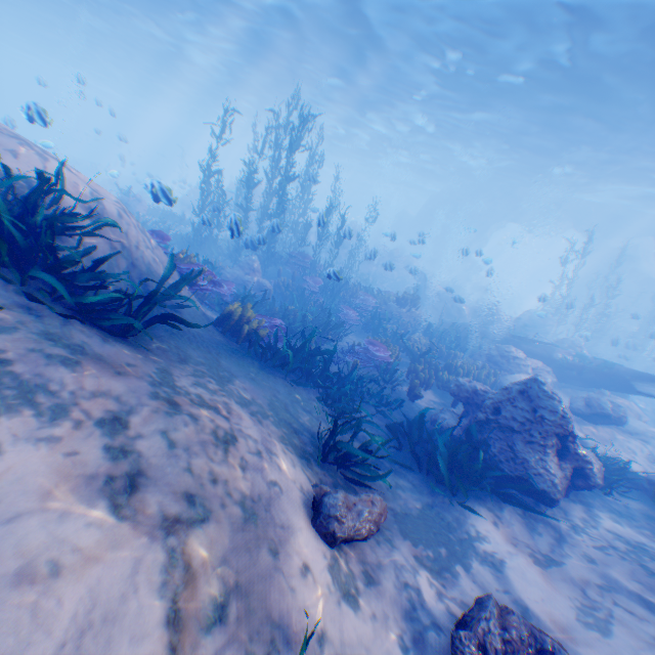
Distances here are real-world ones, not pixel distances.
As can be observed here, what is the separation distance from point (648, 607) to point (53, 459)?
22.0 ft

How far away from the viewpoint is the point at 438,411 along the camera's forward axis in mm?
8070

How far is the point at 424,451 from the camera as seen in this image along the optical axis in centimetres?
695

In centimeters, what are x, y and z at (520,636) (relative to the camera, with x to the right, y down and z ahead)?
(190, 304, 323)

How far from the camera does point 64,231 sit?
14.0 ft

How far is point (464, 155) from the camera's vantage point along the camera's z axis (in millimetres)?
28875

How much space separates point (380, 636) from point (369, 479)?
1.78m

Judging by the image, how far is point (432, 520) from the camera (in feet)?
16.8

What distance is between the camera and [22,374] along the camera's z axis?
2721mm

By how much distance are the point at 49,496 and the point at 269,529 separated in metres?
1.67

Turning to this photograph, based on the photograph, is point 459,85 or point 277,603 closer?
point 277,603

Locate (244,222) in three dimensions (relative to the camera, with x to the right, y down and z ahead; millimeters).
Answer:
(-4011, -5045, 15750)

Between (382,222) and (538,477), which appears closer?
(538,477)

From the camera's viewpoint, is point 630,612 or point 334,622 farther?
point 630,612

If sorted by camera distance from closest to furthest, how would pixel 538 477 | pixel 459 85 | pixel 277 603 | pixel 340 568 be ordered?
pixel 277 603, pixel 340 568, pixel 538 477, pixel 459 85

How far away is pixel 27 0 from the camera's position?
25.5 metres

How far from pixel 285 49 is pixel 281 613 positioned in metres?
26.2

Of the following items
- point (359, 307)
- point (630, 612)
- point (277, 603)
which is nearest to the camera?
point (277, 603)

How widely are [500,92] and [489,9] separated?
6.11 metres

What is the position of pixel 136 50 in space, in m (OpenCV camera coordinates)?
(-16.88, -24.49, 28.97)

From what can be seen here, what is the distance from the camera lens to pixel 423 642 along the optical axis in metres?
3.28

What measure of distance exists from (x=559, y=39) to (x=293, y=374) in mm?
16109

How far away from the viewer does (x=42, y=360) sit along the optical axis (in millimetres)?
2943
